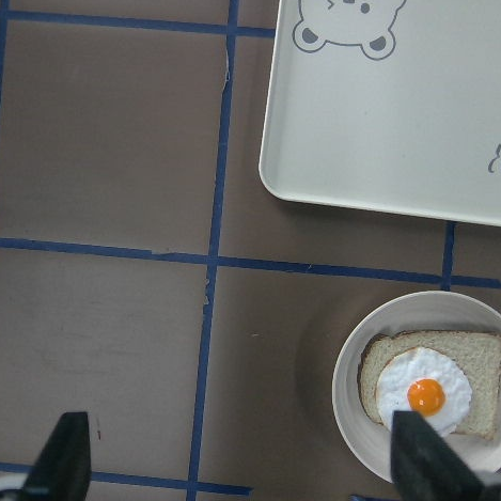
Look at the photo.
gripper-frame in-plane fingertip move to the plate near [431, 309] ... right by 22cm, then down by 4cm
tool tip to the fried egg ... 39cm
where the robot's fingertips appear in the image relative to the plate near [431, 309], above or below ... below
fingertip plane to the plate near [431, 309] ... 34cm
